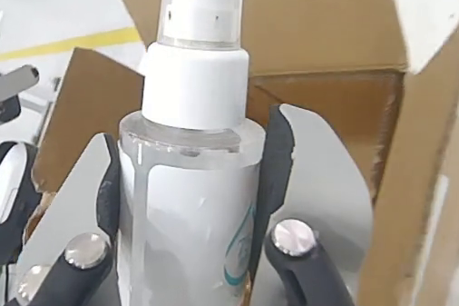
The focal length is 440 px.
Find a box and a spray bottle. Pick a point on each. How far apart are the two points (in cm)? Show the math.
Box: at (321, 26), depth ≈ 32.1 cm
Spray bottle: at (192, 150), depth ≈ 10.3 cm
Gap across the image ≈ 13.0 cm
Depth gap = 32.1 - 10.3 = 21.8 cm
Total distance = √(gap across the image² + depth gap²) = √(13.0² + 21.8²) = 25.4 cm
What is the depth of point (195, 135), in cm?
10.8
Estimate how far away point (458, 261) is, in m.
0.376
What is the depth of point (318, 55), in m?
0.337
